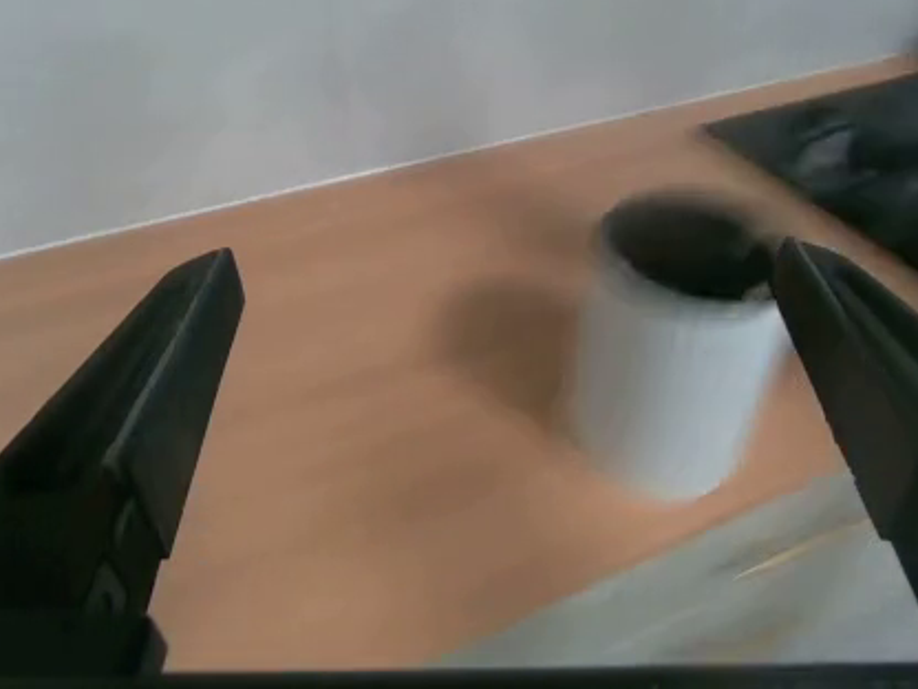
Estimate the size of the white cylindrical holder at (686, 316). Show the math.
Real span ≈ 23.5 cm
Endpoints: (650, 494), (710, 204)
Span in the image = √((710 - 650)² + (494 - 204)²) = 296 px
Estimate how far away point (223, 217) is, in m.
0.855
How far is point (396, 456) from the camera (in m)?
0.609
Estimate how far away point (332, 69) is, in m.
0.836
